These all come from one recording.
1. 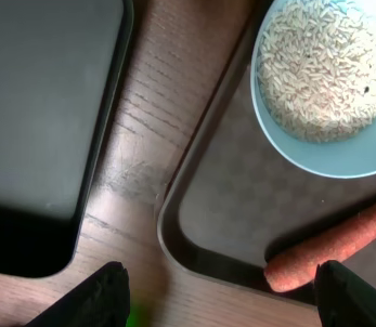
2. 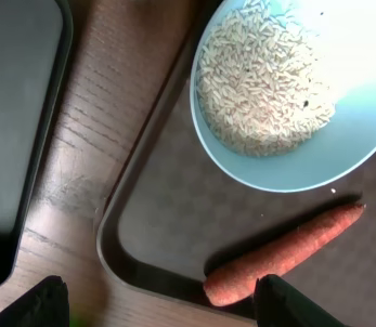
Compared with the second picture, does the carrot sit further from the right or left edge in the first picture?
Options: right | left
left
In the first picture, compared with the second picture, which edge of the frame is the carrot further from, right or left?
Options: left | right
left
